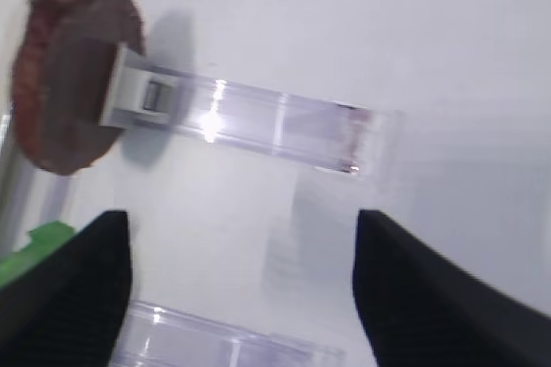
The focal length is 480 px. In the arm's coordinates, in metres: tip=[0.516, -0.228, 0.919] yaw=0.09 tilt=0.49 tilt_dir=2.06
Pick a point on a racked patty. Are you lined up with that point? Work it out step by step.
Racked patty: pixel (63, 73)
Where the gripper would land: (291, 207)
Error right in the picture ≈ -0.081 m
Error up in the picture ≈ 0.057 m
Picture right, in the arm's axes = (cos(yaw), sin(yaw)) = (cos(0.09), sin(0.09)) = (0.996, 0.090)
Picture up, in the arm's axes = (-sin(yaw), cos(yaw)) = (-0.090, 0.996)
Move = error right × picture right + error up × picture up = -0.081 × (0.996, 0.090) + 0.057 × (-0.090, 0.996) = (-0.086, 0.049) m
Target = tip + move = (0.516, -0.228) + (-0.086, 0.049) = (0.430, -0.179) m
Distance to move = √((-0.086)² + 0.049²) = 0.099 m
Lined up (within 0.02 m)? 0.099 ≥ 0.02, so no
